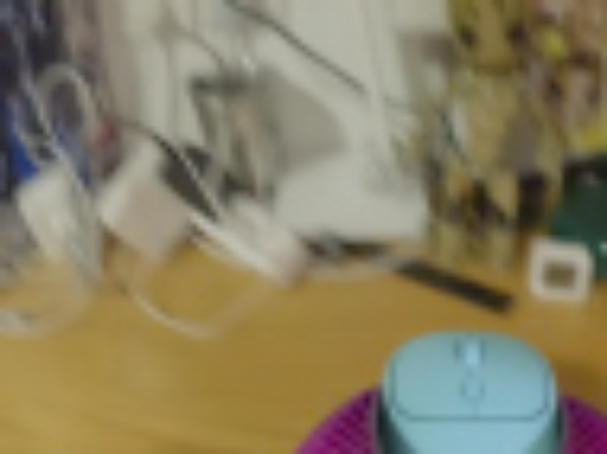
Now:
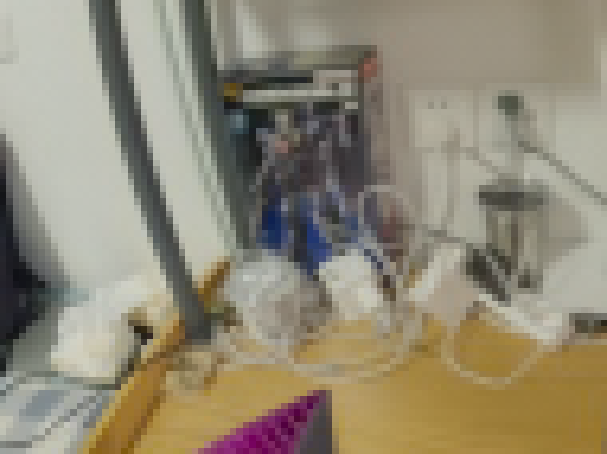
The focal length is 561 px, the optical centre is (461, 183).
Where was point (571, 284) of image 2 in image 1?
[315, 200]
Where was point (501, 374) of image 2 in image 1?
[208, 318]
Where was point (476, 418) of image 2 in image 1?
[166, 380]
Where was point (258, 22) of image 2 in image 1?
out of view
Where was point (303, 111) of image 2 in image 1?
out of view
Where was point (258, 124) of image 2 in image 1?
out of view
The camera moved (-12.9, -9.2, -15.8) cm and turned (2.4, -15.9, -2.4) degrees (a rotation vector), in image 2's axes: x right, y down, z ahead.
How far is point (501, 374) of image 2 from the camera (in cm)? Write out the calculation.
Match in image 1: (208, 318)
Lens distortion: too large to triangulate
Depth by eye ≈ 58.5 cm
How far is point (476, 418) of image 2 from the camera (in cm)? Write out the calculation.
Match in image 1: (166, 380)
Lens distortion: too large to triangulate
Depth by eye ≈ 53.4 cm
